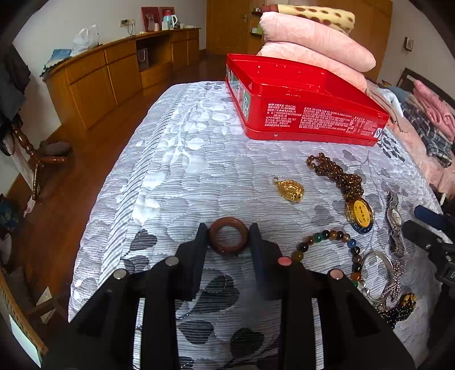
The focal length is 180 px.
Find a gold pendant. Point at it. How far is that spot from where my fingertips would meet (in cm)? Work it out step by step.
Where the fingertips would meet: pixel (228, 232), depth ≈ 13.1 cm
Gold pendant: pixel (290, 190), depth ≈ 14.8 cm
Forward = object depth − fingertip depth = 14.8 − 13.1 = 1.7 cm
Right of the fingertips ≈ 5.5 cm
Down from the fingertips ≈ -3.2 cm
Straight-line distance = √(forward² + right² + down²) = √(1.7² + 5.5² + (-3.2)²) = 6.6 cm
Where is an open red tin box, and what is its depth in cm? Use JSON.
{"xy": [301, 105], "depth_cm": 16.3}
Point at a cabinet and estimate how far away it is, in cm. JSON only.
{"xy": [105, 77], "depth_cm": 91.9}
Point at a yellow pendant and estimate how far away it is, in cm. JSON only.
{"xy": [359, 213], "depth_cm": 13.2}
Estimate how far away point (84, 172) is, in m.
0.794
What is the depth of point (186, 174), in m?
0.160
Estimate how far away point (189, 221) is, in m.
0.129
